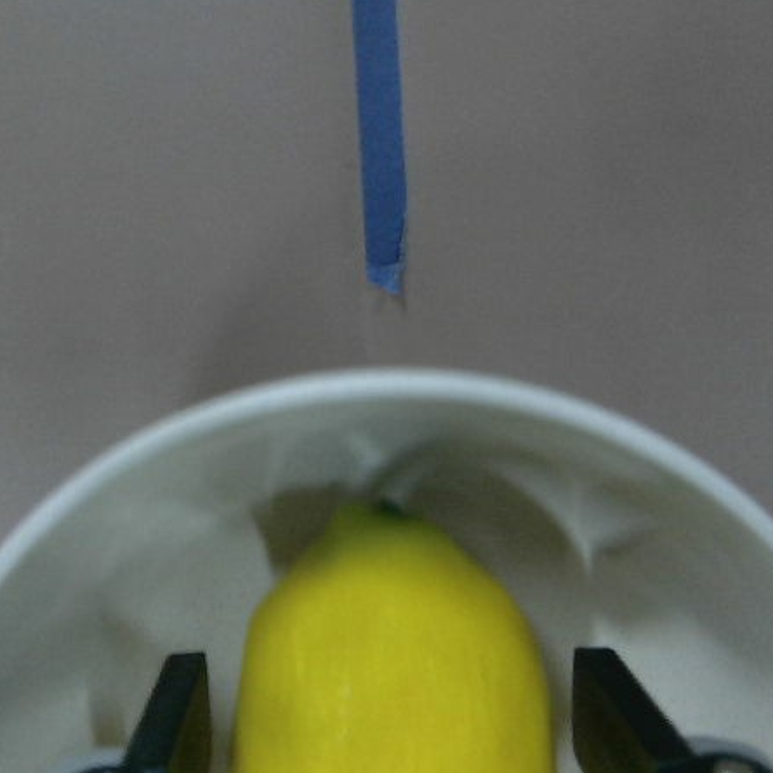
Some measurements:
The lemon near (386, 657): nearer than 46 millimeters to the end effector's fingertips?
yes
